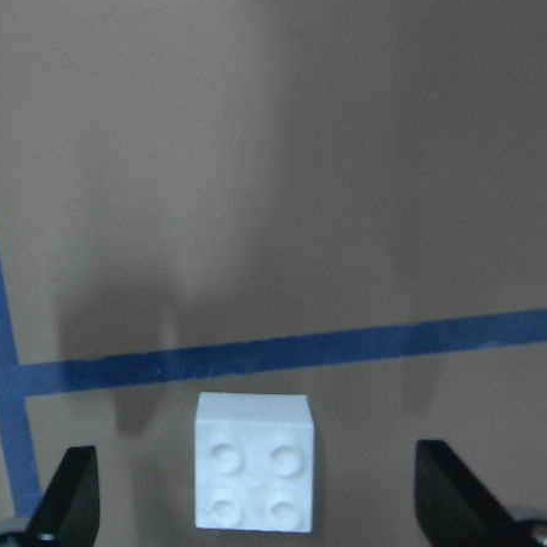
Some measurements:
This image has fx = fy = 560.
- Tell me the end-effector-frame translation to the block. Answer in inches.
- 0.0 in right, 0.1 in down, 0.3 in back
